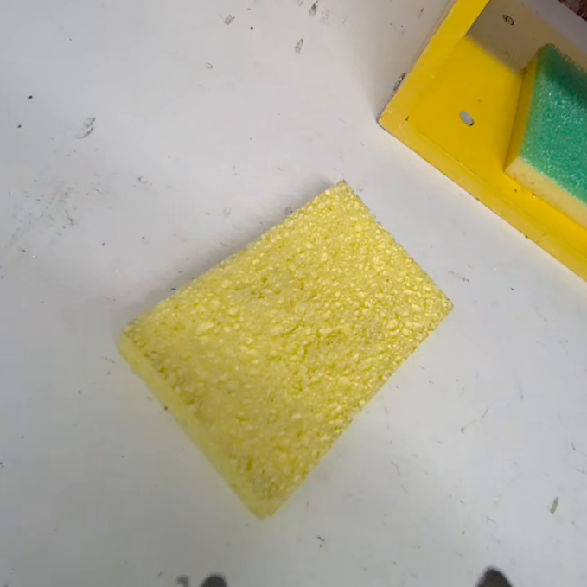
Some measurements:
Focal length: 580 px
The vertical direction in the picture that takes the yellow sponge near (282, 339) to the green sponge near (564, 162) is up.
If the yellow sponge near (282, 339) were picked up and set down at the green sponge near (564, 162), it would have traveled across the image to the right.
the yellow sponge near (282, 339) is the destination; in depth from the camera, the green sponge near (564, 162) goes closer
